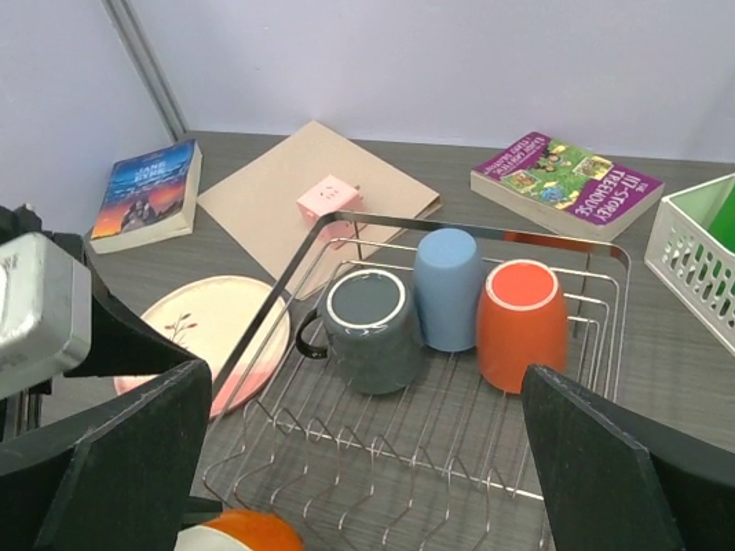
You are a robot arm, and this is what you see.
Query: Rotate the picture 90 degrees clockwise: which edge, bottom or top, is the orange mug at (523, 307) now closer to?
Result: bottom
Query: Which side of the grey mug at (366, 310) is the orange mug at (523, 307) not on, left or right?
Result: left
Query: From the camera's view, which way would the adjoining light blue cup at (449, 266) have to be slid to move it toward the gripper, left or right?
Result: left
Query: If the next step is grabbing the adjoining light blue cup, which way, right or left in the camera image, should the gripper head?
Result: right
